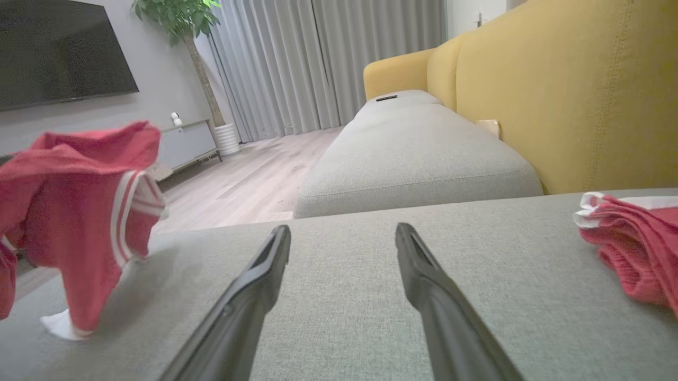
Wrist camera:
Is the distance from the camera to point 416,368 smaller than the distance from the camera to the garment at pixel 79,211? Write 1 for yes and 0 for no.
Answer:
1
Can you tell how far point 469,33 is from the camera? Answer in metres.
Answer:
Approximately 1.267 metres.
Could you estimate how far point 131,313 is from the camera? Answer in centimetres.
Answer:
Somewhere near 27.5 centimetres.
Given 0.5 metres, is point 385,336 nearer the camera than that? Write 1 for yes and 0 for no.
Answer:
1
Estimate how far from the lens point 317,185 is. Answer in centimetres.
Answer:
About 64.0 centimetres.
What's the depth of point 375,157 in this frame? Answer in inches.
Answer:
Roughly 26.6 inches from the viewpoint.
